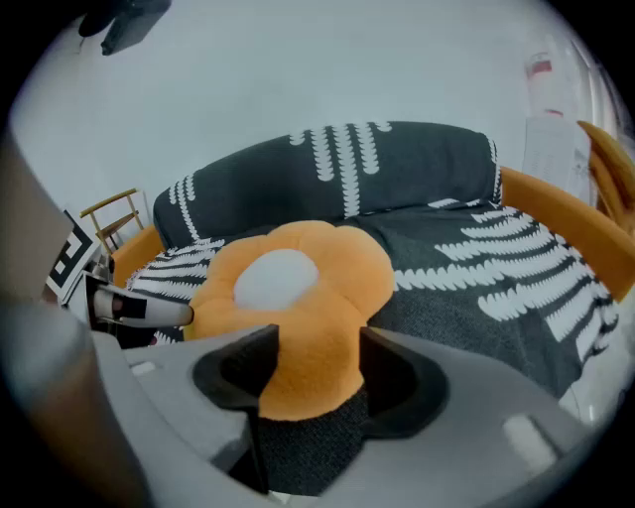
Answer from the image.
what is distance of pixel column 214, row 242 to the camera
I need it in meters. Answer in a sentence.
The distance from the camera to pixel column 214, row 242 is 0.494 m.
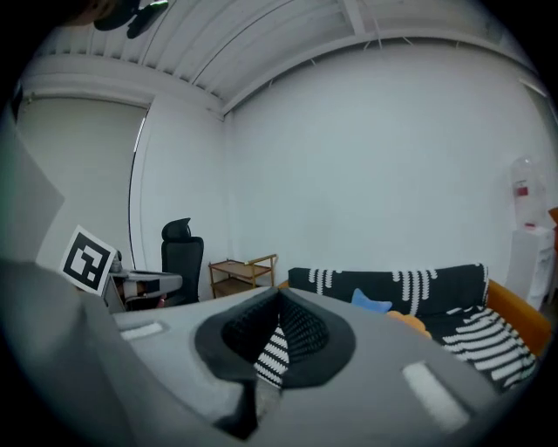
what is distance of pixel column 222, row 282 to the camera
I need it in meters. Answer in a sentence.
The distance from the camera to pixel column 222, row 282 is 1.293 m.
